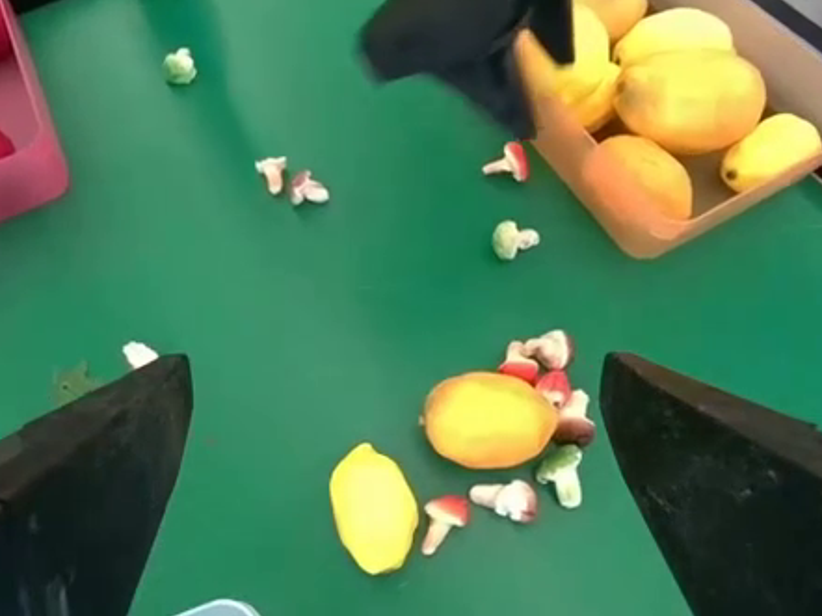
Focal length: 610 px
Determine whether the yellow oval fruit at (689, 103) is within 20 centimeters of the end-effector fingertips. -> No
